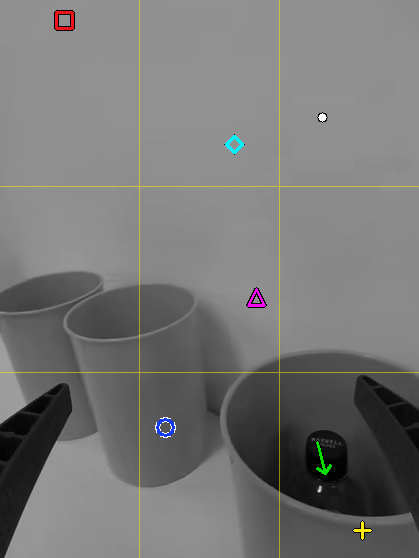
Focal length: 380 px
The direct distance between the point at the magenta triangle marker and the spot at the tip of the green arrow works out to 22 cm.
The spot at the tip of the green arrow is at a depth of 28 cm.
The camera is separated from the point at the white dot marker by 34 cm.
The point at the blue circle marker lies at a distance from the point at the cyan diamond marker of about 34 cm.
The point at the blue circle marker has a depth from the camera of 46 cm.
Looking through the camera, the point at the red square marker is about 52 cm away.
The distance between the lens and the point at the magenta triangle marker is 46 cm.
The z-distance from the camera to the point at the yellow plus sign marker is 19 cm.
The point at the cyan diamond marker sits 41 cm from the camera.
